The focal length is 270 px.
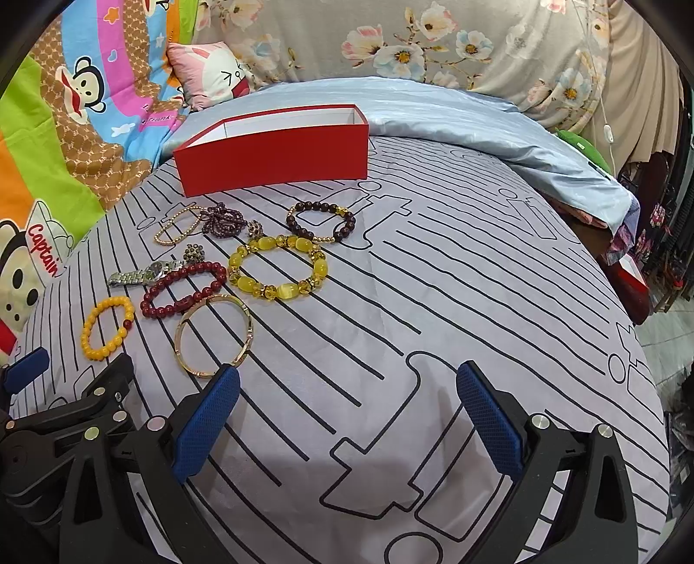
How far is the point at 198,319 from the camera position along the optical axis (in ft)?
0.53

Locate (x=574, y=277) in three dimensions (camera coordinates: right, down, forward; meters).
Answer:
(0.206, -0.014, 0.181)

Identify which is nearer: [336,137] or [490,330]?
[490,330]

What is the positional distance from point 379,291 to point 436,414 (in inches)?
3.41

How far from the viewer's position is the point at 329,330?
15.6 centimetres

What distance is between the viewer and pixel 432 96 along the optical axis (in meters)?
0.77

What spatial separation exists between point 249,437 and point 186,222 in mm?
229

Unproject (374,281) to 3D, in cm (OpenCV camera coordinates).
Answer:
(1.8, -0.7, 18.2)

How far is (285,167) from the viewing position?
0.885 ft

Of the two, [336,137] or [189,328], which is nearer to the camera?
[189,328]

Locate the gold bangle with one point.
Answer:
(214, 334)

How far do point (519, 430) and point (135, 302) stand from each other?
0.832ft

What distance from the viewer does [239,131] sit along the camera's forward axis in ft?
1.23

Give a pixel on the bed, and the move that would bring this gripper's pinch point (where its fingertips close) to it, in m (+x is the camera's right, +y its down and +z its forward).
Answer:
(391, 313), offset (0.025, -0.024, 0.035)

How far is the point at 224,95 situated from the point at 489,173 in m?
1.00

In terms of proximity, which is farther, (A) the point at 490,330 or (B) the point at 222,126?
(B) the point at 222,126

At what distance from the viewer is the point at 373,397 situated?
128mm

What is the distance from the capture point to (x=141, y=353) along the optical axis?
13.9 centimetres

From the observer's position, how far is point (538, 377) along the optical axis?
127mm
